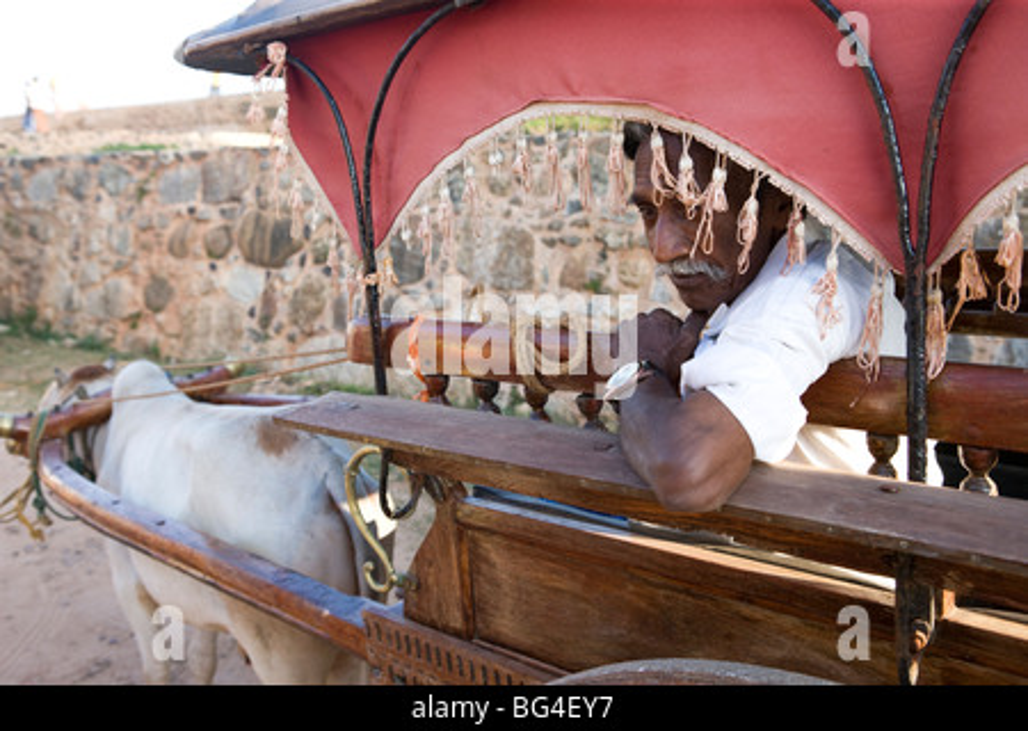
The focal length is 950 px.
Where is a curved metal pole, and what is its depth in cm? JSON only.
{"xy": [341, 138], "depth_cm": 208.8}
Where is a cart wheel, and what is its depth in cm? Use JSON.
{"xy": [686, 675], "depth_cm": 147.1}
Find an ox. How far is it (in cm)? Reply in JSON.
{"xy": [234, 510], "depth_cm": 286.7}
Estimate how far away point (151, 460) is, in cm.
316.5
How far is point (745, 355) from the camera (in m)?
1.561
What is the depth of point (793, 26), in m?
1.475
